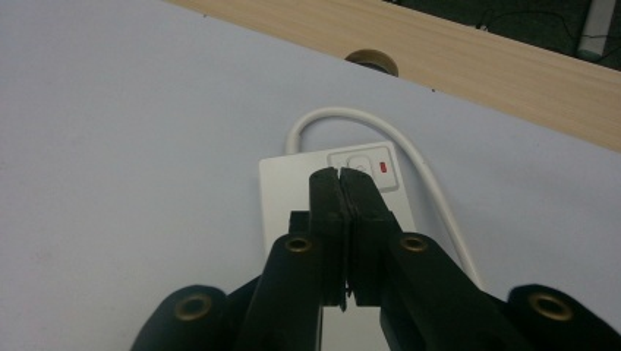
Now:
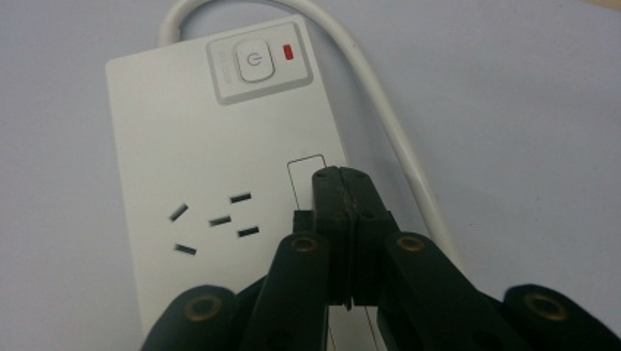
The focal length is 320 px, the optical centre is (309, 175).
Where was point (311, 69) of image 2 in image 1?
[398, 180]
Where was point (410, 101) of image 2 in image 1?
[462, 204]
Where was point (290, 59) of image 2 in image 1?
[384, 172]
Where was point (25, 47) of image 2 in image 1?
[191, 137]
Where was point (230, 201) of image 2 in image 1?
hidden
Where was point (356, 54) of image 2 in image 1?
[426, 169]
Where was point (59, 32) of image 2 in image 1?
[214, 129]
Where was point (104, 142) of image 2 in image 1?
[240, 210]
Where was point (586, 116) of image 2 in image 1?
[596, 229]
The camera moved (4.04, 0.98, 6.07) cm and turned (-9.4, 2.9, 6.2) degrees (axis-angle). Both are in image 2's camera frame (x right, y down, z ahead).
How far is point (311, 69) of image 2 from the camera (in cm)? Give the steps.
Same point in image 1: (398, 180)
Lens distortion: small
Without the rotation = (398, 180) rotated by (9.4, -2.9, -6.2) degrees = (379, 119)
Disparity in x = 379 - 311 = 68 px
Pixels from centre = 379 - 309 = 70 px
Depth = (focal length * move right - pixels from centre * move ahead) / disparity = (320 * 4.04 - 70 * 6.07) / 68 = (1292.8 - 424.9) / 68 = 867.9 / 68 = 12.8 cm
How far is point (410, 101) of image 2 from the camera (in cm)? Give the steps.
Same point in image 1: (462, 204)
Lens distortion: small
Without the rotation = (462, 204) rotated by (9.4, -2.9, -6.2) degrees = (442, 136)
Disparity in y = 136 - 101 = 35 px
Pixels from centre = 136 - 175 = -39 px
Depth = (focal length * move down - pixels from centre * move ahead) / disparity = (320 * 0.98 - (-39) * 6.07) / 35 = (313.6 - (-236.73)) / 35 = 550.33 / 35 = 15.7 cm
